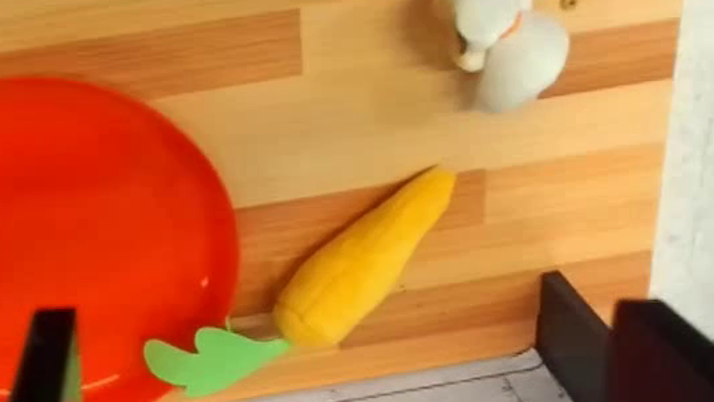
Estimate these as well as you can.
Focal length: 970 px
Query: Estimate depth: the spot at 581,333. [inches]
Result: 19.5
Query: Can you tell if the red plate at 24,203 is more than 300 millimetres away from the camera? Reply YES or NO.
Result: YES
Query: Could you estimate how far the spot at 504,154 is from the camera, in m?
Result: 0.486
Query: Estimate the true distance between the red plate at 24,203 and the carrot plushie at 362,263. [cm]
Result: 16.0
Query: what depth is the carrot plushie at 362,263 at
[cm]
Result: 46.3
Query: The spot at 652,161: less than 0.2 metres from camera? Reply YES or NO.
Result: NO
